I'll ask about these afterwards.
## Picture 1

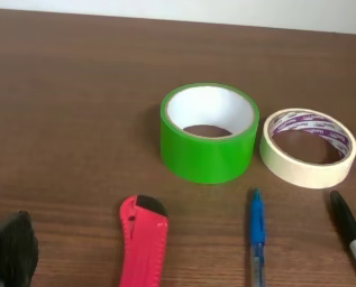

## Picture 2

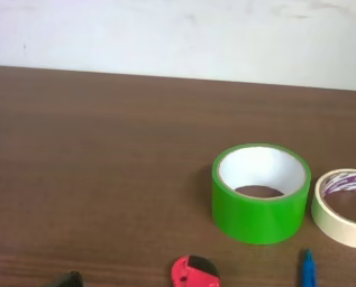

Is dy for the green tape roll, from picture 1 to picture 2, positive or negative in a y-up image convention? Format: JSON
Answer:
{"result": "negative"}
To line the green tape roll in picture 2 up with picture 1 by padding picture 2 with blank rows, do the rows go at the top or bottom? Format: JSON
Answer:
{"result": "bottom"}
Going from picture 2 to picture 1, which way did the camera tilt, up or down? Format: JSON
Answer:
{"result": "down"}
